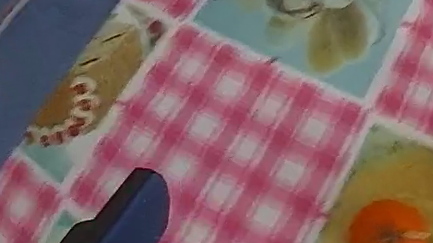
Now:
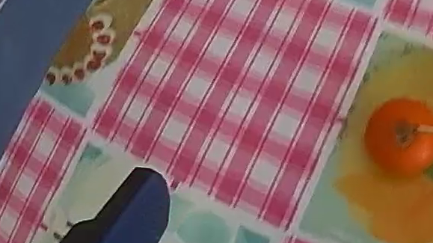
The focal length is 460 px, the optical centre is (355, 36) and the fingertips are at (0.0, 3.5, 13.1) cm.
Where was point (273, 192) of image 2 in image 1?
out of view
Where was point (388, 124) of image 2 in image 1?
[373, 225]
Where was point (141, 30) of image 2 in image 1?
[124, 100]
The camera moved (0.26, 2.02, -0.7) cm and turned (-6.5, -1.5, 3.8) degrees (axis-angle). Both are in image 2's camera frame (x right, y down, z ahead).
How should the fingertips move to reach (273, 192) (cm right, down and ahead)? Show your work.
Match in image 1: out of view, so can't triangulate
Estimated depth ≈ 20.6 cm
Right of the camera ≈ -3.9 cm
Down from the camera ≈ 7.4 cm
Offset = (right, down, depth) − fingertips = (-3.9, 7.4, 20.6) − (0.0, 3.5, 13.1) = (-3.9, 3.9, 7.5) cm
Between the fingers? no
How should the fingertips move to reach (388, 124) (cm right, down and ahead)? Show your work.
Match in image 1: (373, 225)
Lens distortion: too large to triangulate
Estimated depth ≈ 19.7 cm
Right of the camera = (x − centre x) × depth / focal length = (388 − 355) × 19.7 / 460 = 1.4 cm
Down from the camera = (y − centre y) × depth / focal length = (124 − 36) × 19.7 / 460 = 3.8 cm
Offset = (right, down, depth) − fingertips = (1.4, 3.8, 19.7) − (0.0, 3.5, 13.1) = (1.4, 0.3, 6.6) cm
Between the fingers? no
